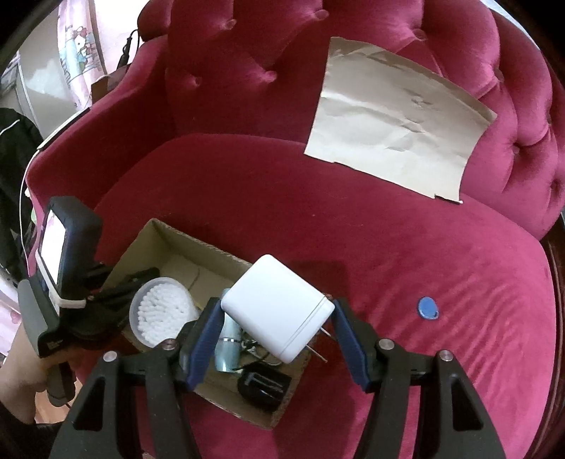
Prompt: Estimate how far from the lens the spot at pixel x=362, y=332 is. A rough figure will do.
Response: About 0.08 meters

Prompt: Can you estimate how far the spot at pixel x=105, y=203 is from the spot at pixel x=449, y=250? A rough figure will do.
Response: About 0.63 meters

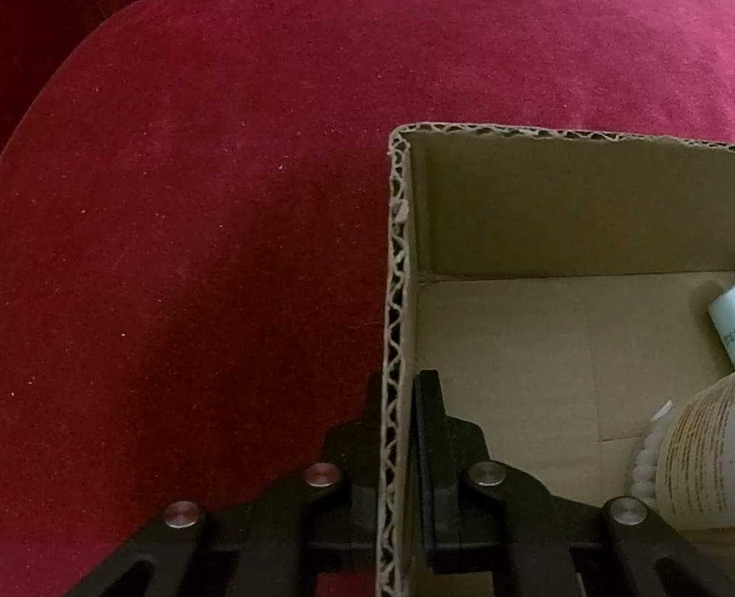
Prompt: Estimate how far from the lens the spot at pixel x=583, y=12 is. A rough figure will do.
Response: About 0.20 meters

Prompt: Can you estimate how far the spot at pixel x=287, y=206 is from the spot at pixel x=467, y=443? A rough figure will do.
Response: About 0.11 meters

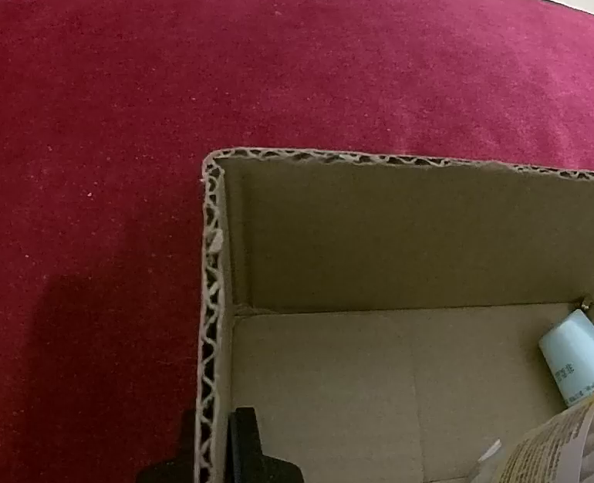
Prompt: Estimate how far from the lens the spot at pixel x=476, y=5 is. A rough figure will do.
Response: About 0.28 meters

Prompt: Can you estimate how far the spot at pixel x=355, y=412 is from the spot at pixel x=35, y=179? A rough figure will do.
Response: About 0.15 meters

